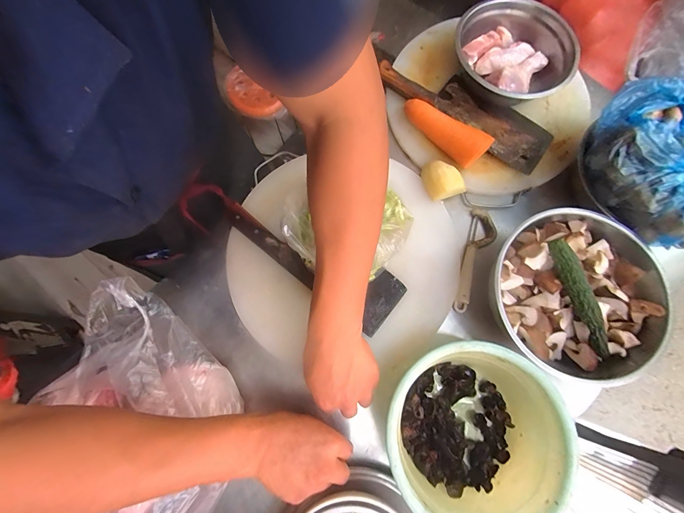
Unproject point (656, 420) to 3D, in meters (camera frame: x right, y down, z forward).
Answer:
(0.563, 0.293, 0.545)

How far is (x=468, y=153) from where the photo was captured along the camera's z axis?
49.6cm

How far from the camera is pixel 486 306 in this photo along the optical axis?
1.555 ft

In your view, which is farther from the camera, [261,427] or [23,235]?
[261,427]

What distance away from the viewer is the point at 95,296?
39.8 cm

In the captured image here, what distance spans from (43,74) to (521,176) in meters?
0.59

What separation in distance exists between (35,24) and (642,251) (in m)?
0.65

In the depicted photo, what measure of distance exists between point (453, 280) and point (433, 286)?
0.04 m

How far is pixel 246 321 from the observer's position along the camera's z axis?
1.558 feet

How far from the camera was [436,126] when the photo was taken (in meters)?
0.52

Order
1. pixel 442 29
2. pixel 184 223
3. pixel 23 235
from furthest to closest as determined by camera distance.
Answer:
pixel 442 29
pixel 184 223
pixel 23 235

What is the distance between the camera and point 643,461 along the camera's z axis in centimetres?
48.7

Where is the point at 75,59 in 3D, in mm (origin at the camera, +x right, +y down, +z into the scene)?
(-156, -115, 178)

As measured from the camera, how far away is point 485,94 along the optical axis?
54.0 cm

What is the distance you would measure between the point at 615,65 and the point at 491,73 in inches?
16.66

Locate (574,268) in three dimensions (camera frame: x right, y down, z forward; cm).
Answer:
(30.3, 1.5, 39.8)

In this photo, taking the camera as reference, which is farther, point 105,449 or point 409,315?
point 409,315

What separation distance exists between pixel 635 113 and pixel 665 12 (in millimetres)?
509

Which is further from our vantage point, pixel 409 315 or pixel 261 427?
pixel 409 315

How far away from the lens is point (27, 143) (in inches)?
7.59

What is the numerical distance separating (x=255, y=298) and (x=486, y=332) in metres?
0.36

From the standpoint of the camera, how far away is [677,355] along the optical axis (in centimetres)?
59.2

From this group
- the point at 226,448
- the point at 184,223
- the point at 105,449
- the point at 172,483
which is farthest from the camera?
the point at 184,223
